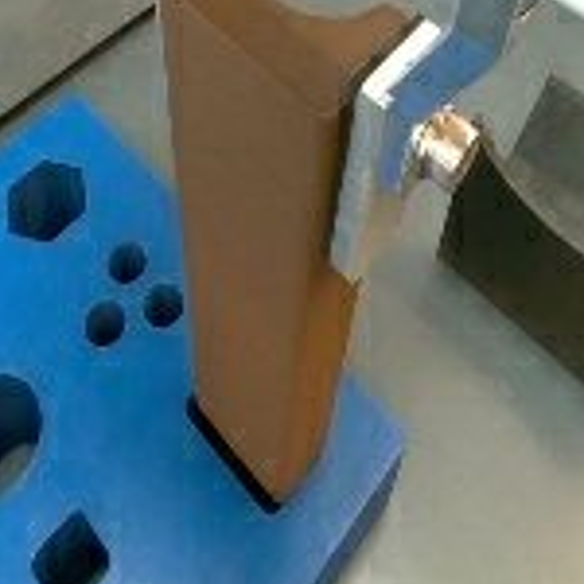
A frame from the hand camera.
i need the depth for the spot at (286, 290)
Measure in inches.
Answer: about 5.9 inches
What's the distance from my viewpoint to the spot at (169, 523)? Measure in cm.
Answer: about 22.4 centimeters
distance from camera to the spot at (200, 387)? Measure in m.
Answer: about 0.227 meters
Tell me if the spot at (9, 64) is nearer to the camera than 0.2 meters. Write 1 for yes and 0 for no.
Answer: 0
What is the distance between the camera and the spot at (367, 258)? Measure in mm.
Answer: about 139 millimeters
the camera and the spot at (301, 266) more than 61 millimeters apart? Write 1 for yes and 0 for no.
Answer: 1
